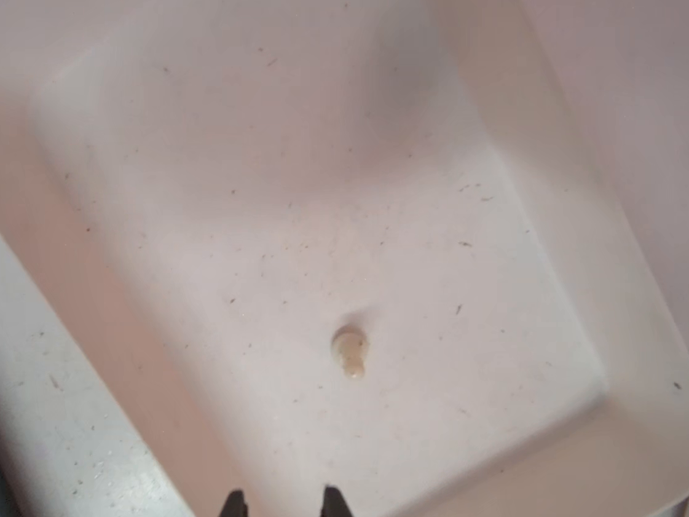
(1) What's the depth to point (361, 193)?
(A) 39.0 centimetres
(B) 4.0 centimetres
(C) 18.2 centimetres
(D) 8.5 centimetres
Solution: C
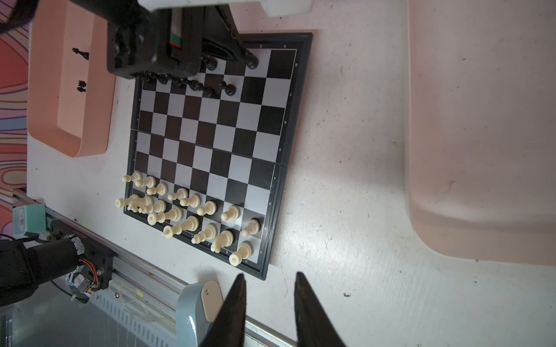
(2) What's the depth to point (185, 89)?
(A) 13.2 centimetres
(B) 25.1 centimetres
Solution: B
